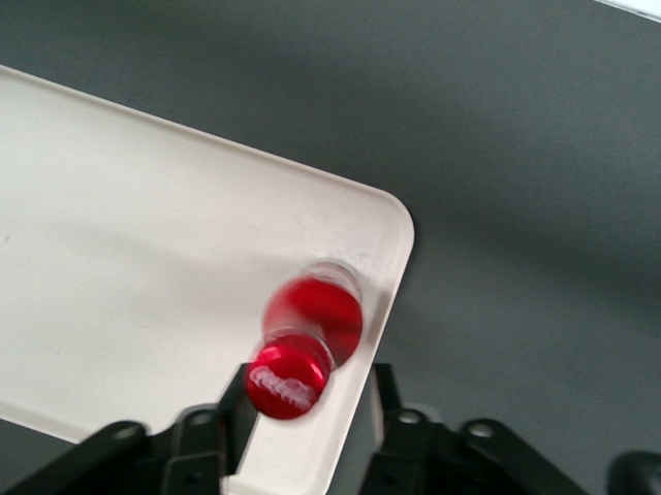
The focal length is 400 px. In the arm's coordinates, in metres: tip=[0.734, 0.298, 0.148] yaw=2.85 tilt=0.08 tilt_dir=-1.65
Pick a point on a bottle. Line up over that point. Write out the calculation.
Bottle: pixel (310, 336)
Spot straight below the gripper: (310, 384)
Offset right in the picture: about 0.003 m
Offset up in the picture: about 0.026 m
Picture right, in the arm's axes = (cos(yaw), sin(yaw)) = (cos(2.85), sin(2.85)) = (-0.958, 0.287)
Picture up, in the arm's axes = (-sin(yaw), cos(yaw)) = (-0.287, -0.958)
Move = offset right * picture right + offset up * picture up = 0.003 * (-0.958, 0.287) + 0.026 * (-0.287, -0.958) = (-0.010, -0.024) m
Goal = tip + move = (0.734, 0.298) + (-0.010, -0.024) = (0.724, 0.274) m
Distance to move = sqrt((-0.010)^2 + (-0.024)^2) = 0.026 m
Lined up before moving (within 0.02 m)? 0.026 >= 0.02, so no
